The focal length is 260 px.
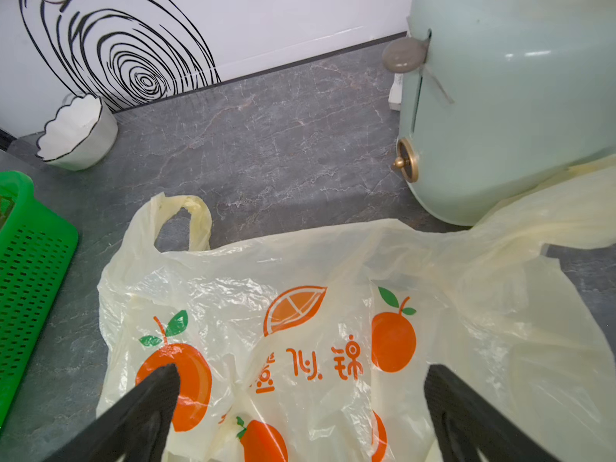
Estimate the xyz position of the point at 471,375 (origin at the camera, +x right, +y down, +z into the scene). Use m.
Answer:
(0.131, 0.108, 0.210)

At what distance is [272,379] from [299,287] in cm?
7.8

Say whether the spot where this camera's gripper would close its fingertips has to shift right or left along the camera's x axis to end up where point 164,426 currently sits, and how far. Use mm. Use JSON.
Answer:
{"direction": "left", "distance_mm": 47}

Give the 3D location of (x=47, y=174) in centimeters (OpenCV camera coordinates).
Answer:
(-50.0, -10.0, 48.2)

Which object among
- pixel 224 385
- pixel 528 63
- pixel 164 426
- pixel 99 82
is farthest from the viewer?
pixel 99 82

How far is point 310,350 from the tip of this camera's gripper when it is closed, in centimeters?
12.8

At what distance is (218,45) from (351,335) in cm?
46.9

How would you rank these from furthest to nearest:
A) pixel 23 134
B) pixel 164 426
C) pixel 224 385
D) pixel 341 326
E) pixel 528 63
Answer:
pixel 23 134 → pixel 341 326 → pixel 224 385 → pixel 528 63 → pixel 164 426

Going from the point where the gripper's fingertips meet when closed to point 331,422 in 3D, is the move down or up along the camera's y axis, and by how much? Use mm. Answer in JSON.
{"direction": "down", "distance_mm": 93}

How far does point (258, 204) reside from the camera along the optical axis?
0.33 m

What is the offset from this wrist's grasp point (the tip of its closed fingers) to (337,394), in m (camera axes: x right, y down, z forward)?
(0.026, 0.075, 0.118)

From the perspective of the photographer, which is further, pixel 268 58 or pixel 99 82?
pixel 99 82

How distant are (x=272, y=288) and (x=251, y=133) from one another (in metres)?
0.26

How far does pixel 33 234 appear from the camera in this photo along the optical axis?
31.6 centimetres

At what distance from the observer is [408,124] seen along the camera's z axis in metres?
0.22

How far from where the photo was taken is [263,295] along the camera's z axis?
19.8cm

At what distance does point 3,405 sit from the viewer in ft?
0.97

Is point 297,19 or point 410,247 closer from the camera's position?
point 410,247

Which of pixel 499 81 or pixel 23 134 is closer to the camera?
pixel 499 81

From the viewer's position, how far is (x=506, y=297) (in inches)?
7.01

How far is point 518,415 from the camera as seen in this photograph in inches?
7.51

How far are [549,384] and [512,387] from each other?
25 millimetres

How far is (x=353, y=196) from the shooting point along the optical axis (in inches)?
11.65

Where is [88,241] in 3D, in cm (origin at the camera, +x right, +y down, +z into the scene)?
(-33.3, 1.4, 38.3)

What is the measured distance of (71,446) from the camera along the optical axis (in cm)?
5.9

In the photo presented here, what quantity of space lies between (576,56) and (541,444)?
0.740ft

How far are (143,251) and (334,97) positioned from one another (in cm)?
29.7
